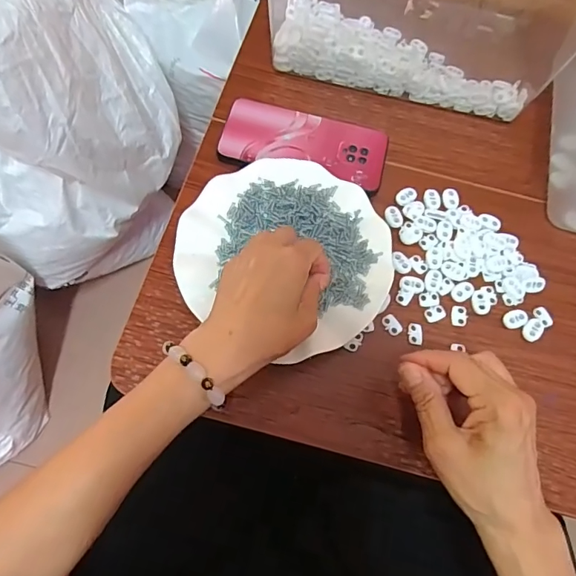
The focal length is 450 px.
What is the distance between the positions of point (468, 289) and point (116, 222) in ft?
1.796

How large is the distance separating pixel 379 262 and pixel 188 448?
27.5cm

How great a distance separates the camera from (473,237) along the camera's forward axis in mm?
428

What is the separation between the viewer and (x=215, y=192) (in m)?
0.413

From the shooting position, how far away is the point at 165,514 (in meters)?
0.446

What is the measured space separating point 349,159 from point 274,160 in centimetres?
7.8

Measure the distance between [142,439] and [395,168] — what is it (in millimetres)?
341

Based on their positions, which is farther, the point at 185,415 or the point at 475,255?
the point at 475,255

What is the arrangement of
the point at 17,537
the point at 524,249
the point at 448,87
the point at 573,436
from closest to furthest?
the point at 17,537 < the point at 573,436 < the point at 524,249 < the point at 448,87

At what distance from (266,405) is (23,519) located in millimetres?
175

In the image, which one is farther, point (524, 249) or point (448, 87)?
point (448, 87)

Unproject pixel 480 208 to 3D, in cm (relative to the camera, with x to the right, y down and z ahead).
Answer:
(19.1, -7.9, 44.9)

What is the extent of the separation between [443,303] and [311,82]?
0.287 m

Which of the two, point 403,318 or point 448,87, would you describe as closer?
point 403,318

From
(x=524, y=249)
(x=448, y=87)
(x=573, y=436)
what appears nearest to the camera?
(x=573, y=436)

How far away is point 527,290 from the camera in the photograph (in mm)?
412

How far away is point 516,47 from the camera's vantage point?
517 mm

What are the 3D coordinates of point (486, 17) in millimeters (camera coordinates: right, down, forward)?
(236, -322, 537)

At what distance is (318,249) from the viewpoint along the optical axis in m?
0.365

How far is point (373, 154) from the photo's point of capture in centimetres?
45.4

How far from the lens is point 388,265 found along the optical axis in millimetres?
397

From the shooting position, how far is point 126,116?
0.638m

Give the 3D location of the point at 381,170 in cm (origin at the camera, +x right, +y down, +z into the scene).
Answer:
(9.3, -11.8, 45.1)
